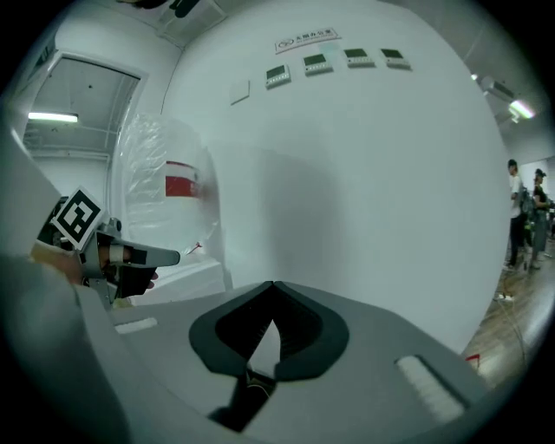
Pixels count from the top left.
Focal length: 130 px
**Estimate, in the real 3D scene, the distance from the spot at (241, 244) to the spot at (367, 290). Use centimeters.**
37.0 centimetres

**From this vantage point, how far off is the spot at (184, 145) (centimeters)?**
31.3 centimetres

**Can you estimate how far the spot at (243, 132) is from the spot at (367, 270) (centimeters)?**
51.4 centimetres

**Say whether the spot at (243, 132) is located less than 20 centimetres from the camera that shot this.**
no

